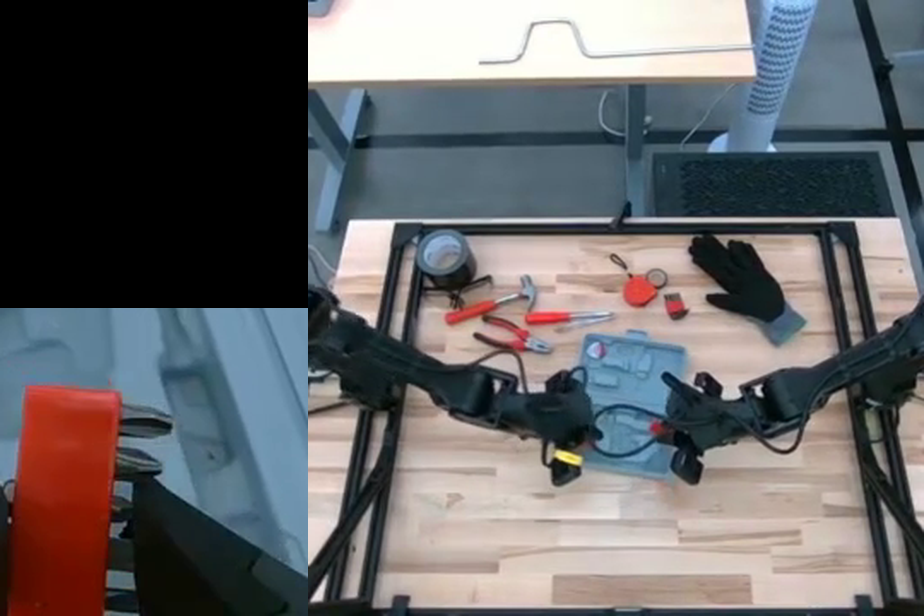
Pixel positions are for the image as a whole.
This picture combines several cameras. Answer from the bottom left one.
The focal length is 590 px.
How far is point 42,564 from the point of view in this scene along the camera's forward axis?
97mm

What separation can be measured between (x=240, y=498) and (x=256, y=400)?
0.100 ft

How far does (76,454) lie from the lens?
9.9cm

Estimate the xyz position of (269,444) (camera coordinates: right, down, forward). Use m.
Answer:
(0.033, -0.006, 0.186)

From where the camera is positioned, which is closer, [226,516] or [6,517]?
[6,517]

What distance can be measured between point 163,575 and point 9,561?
0.02 m

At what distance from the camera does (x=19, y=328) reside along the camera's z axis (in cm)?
19.1

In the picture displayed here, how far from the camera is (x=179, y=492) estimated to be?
177mm

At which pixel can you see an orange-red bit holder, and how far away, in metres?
(62,550), 0.098 metres

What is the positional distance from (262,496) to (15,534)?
0.329 ft

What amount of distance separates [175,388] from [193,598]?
120mm

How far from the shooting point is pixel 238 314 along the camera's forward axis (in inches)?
7.76

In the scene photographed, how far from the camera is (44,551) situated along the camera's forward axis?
0.10 metres

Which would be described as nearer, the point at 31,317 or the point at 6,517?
the point at 6,517

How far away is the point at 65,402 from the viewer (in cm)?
10.0

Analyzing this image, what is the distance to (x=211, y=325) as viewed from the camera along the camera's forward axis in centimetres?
19.4

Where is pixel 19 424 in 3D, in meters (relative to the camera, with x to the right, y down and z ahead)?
(-0.043, -0.012, 0.183)
